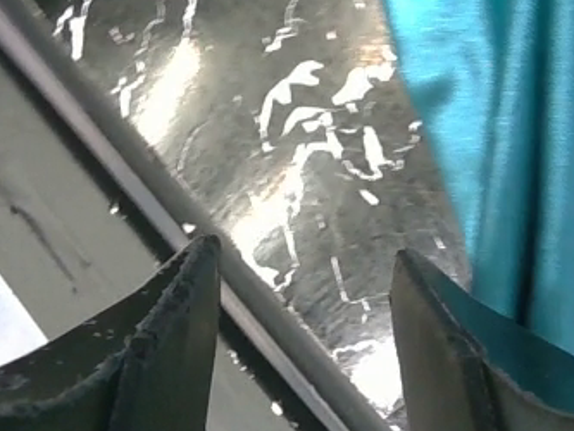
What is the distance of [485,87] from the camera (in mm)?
152

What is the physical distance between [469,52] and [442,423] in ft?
0.28

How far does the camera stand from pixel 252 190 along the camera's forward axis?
25.0cm

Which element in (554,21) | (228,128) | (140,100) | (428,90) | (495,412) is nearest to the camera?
(495,412)

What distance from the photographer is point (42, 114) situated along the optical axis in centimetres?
31.5

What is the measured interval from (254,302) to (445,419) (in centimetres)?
18.7

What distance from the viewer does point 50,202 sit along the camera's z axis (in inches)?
13.11

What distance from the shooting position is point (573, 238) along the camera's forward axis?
155 mm

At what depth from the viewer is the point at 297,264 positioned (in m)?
0.25

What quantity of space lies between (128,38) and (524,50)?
0.554 feet

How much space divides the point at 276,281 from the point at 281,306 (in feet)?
0.03

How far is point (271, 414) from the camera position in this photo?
0.29 meters

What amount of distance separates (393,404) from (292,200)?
0.267 ft

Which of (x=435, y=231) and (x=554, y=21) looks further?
(x=435, y=231)

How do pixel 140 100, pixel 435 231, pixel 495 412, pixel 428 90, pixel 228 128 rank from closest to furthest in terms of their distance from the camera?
1. pixel 495 412
2. pixel 428 90
3. pixel 435 231
4. pixel 228 128
5. pixel 140 100

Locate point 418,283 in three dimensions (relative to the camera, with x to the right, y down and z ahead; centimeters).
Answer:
(2.2, 1.1, 11.6)

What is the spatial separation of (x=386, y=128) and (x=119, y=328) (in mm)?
129

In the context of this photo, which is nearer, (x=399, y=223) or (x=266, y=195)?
(x=399, y=223)

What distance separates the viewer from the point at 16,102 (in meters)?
0.32

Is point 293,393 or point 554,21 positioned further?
point 293,393

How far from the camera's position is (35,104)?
0.32 m

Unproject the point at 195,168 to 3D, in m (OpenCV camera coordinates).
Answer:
(-0.036, -0.019, 0.265)

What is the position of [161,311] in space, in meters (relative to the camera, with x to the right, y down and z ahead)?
(-0.019, 0.014, 0.104)
